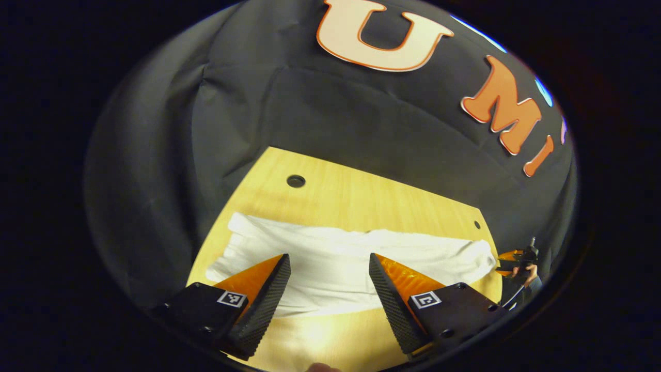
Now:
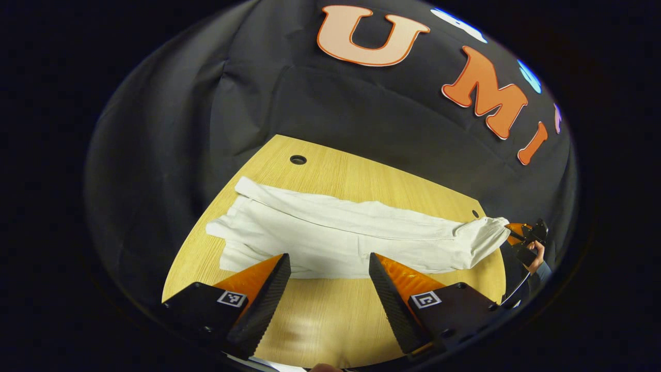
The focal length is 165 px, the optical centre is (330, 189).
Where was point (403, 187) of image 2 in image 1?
[408, 205]
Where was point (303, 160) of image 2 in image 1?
[302, 181]
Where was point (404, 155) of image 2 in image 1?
[410, 170]
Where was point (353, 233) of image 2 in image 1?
[361, 269]
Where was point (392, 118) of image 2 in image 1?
[402, 132]
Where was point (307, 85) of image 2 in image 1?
[304, 91]
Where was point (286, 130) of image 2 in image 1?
[281, 142]
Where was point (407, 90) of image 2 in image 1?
[422, 101]
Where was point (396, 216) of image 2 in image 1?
[403, 243]
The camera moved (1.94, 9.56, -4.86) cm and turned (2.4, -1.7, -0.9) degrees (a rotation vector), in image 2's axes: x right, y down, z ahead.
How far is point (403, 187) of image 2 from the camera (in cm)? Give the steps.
Same point in image 1: (408, 205)
Lens distortion: too large to triangulate
Estimated depth: about 55.5 cm
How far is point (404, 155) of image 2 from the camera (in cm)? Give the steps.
Same point in image 1: (410, 170)
Lens distortion: too large to triangulate
Estimated depth: about 57.0 cm
